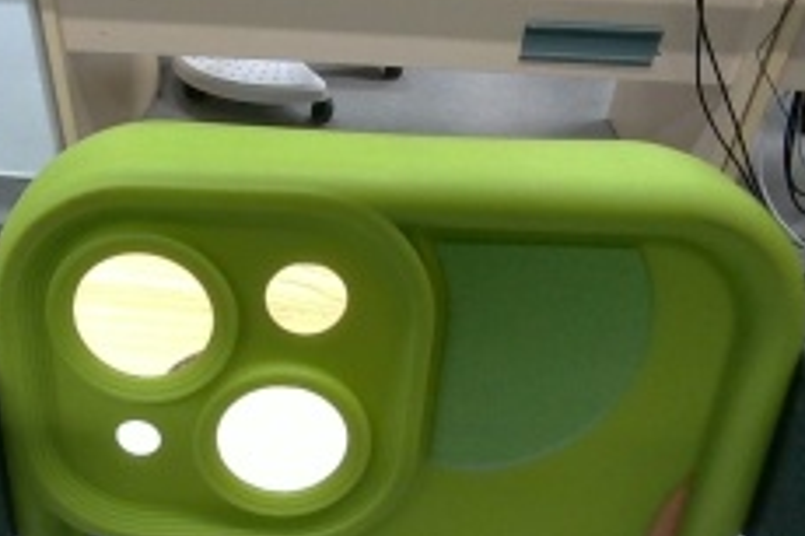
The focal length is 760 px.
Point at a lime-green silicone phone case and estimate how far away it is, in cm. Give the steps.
Pixel: (547, 369)
Endpoints: (1, 397), (778, 397)
Apparent size = 778 - 1 = 777 px
Physical size ≈ 7.8 cm
Distance = focal length · physical size / apparent size = 760 · 7.8 / 777 = 7.6 cm
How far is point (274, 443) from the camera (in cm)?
24.1
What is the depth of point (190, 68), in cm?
179.9
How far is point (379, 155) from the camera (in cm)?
7.1
